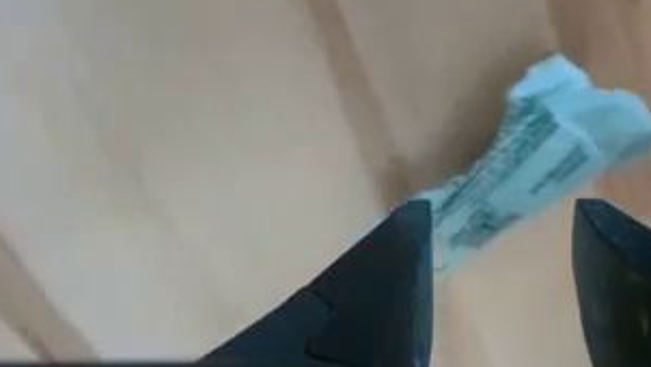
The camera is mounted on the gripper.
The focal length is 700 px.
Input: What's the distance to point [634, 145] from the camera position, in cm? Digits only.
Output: 10.4
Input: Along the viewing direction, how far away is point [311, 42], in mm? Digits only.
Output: 110
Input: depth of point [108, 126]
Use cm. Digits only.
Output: 12.2
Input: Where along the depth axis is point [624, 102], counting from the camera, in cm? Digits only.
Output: 10.2
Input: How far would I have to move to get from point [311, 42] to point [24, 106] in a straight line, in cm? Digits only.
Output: 4.7
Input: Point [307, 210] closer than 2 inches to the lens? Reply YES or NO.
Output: NO
